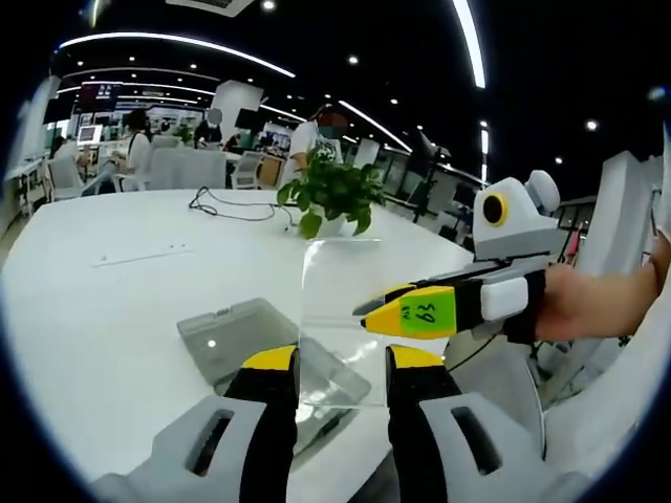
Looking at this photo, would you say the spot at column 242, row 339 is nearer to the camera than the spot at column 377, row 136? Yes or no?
Yes
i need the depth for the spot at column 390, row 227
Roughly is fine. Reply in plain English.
The estimated depth of the spot at column 390, row 227 from the camera is 131 cm.
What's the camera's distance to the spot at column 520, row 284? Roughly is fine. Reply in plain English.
By my estimate, the spot at column 520, row 284 is 10 cm from the camera.
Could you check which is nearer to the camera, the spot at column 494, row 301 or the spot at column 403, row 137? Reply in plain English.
Between the spot at column 494, row 301 and the spot at column 403, row 137, the one that comes first in depth is the spot at column 494, row 301.
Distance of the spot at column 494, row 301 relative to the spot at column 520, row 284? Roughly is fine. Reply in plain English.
The distance of the spot at column 520, row 284 from the spot at column 494, row 301 is about 2 cm.
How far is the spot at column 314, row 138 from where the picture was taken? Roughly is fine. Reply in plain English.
From where the picture was taken, the spot at column 314, row 138 is about 142 cm away.
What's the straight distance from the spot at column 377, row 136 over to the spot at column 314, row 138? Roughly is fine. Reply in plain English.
The distance of the spot at column 377, row 136 from the spot at column 314, row 138 is about 413 cm.
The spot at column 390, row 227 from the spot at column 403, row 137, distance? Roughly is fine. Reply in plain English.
The spot at column 390, row 227 and the spot at column 403, row 137 sit about 448 cm from each other.
